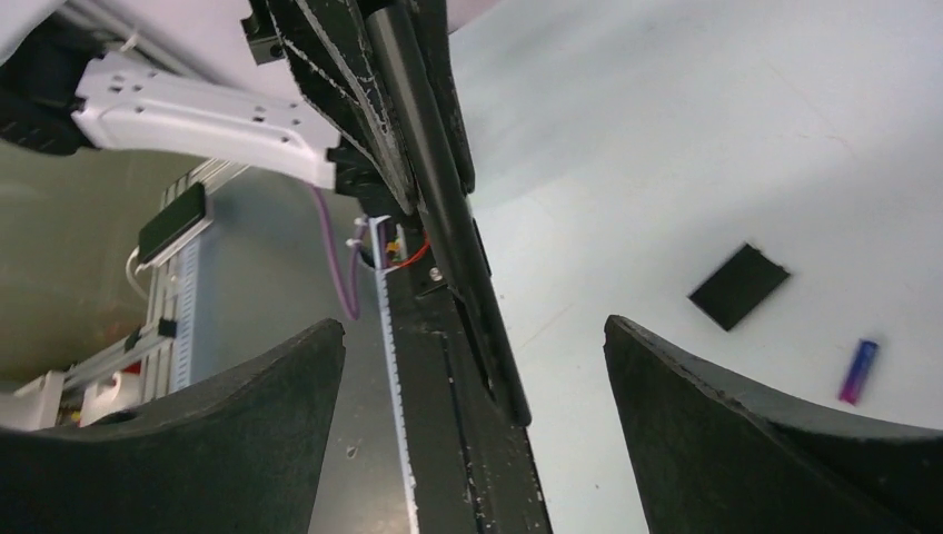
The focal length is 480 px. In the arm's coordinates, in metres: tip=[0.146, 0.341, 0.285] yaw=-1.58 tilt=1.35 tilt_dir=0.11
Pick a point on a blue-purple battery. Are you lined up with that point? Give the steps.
Blue-purple battery: pixel (865, 355)
Where the gripper would land, going straight down: (502, 340)
Gap right in the picture ~ 0.147 m
Gap up in the picture ~ 0.029 m (as if seen from straight overhead; perspective puts the point's pixel below the landing spot)
Picture right, in the arm's axes = (cos(yaw), sin(yaw)) = (cos(-1.58), sin(-1.58)) = (-0.009, -1.000)
Picture up, in the arm's axes = (-sin(yaw), cos(yaw)) = (1.000, -0.009)
Move = gap right * picture right + gap up * picture up = 0.147 * (-0.009, -1.000) + 0.029 * (1.000, -0.009) = (0.028, -0.147) m
Target = tip + move = (0.146, 0.341) + (0.028, -0.147) = (0.174, 0.194) m
Distance to move = sqrt(0.028**2 + (-0.147)**2) = 0.150 m
Lined up (within 0.02 m)? 0.150 >= 0.02, so no
